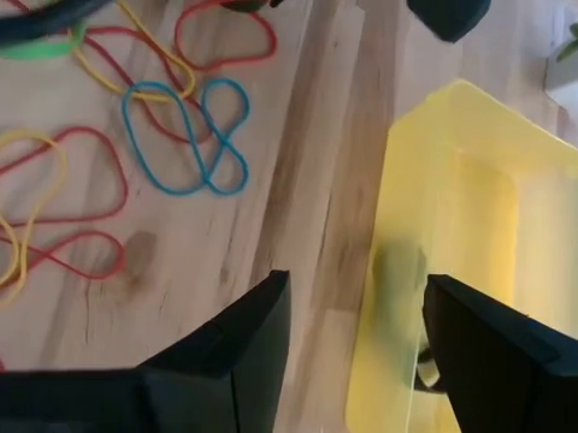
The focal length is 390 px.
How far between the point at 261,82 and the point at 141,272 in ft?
0.453

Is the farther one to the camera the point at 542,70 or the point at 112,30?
the point at 542,70

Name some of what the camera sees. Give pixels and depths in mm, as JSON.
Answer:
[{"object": "bin", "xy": [481, 241], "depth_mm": 332}]

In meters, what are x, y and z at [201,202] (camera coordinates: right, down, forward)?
(-0.050, -0.008, 0.232)

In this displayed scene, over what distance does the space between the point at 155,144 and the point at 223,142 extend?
3.8cm

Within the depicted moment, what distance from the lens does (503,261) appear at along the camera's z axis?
342mm

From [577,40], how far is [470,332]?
392 millimetres

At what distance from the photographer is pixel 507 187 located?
355 millimetres

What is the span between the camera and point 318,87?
0.899ft

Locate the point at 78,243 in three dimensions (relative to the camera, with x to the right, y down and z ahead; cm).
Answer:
(-10.5, 1.4, 20.4)

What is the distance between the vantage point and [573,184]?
1.058ft

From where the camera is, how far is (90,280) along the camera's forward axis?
205 millimetres

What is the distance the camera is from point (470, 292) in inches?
3.33

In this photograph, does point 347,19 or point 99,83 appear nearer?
point 99,83

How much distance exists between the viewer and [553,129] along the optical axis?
1.303 feet

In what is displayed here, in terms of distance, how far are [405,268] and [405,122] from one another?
0.111m

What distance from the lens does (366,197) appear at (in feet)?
0.930

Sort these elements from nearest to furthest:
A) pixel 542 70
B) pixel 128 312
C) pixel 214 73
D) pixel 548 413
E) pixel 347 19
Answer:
pixel 548 413 → pixel 128 312 → pixel 214 73 → pixel 347 19 → pixel 542 70
